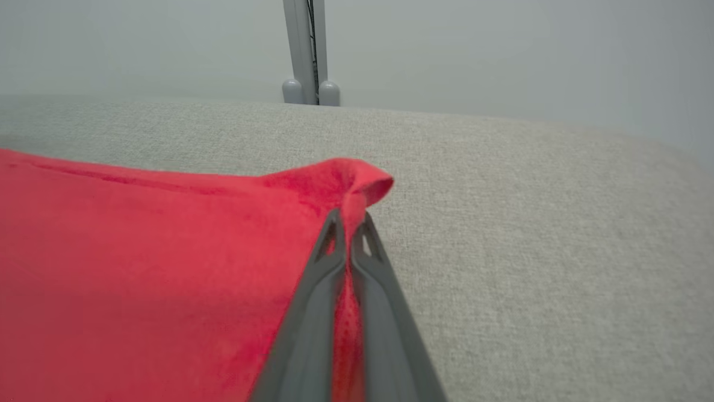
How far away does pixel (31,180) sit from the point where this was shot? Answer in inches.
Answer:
Around 7.1 in.
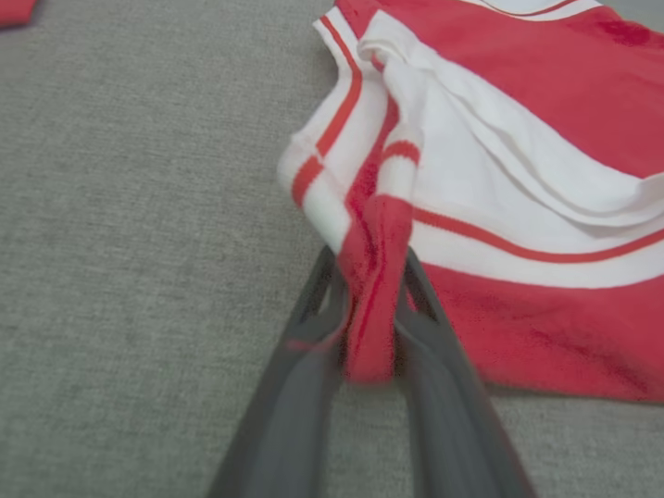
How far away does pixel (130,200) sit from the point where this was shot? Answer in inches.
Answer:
Around 6.2 in.
